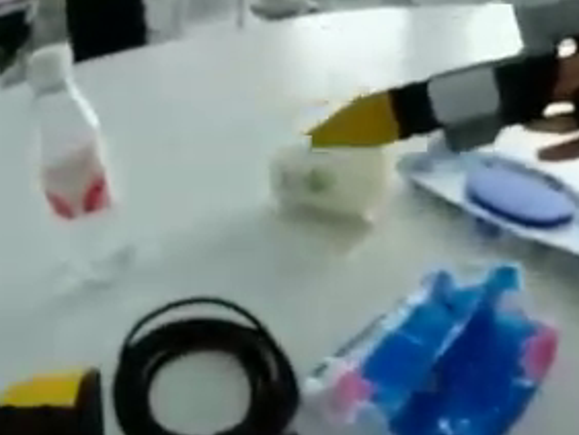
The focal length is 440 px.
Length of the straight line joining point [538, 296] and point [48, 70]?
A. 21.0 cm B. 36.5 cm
B
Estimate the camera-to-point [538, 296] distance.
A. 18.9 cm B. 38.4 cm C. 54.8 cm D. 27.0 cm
D
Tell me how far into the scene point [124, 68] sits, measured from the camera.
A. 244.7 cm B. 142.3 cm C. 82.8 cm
C
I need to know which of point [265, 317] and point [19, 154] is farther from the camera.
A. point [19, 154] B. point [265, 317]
A
